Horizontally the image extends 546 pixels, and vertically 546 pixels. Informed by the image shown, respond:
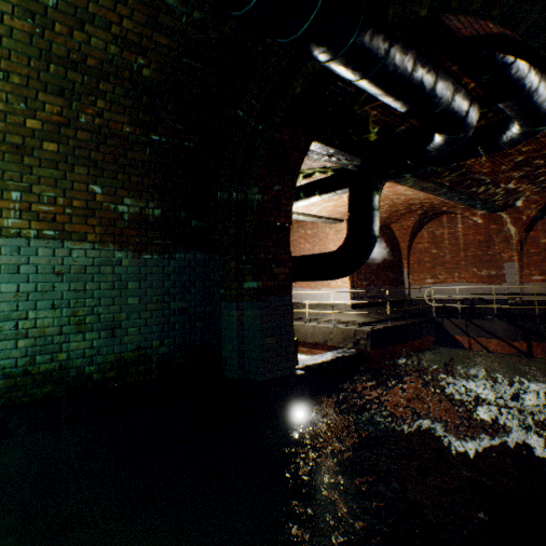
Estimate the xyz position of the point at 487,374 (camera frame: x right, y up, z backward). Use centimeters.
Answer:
(819, -389, -1420)

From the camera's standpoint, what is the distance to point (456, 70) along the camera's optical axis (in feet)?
17.5

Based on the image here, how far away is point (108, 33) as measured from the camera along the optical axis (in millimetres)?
3209

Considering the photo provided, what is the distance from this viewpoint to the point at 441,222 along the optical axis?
1746cm

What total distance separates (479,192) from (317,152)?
7717 millimetres

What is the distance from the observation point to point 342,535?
103 inches

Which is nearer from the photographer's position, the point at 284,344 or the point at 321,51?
the point at 321,51

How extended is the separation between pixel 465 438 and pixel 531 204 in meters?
13.2

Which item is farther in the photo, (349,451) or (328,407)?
(328,407)

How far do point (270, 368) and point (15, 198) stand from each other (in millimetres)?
3522

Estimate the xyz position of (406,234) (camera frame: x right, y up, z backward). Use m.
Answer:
(6.67, 1.98, -17.98)

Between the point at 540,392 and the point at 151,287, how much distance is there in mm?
14494

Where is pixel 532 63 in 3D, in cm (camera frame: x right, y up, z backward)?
(208, 170, -288)

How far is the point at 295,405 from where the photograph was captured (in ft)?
15.6

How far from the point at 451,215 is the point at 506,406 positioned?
8.42 m

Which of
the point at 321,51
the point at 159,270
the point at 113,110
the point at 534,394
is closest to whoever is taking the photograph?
the point at 321,51

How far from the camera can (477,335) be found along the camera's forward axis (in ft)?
47.1

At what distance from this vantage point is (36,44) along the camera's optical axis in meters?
2.97

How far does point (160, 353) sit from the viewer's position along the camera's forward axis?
4.32 metres

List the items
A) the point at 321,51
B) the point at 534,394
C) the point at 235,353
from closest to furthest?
the point at 321,51 → the point at 235,353 → the point at 534,394

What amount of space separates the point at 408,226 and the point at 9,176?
17091 millimetres

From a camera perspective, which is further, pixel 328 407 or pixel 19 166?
pixel 328 407

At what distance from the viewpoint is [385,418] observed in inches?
190
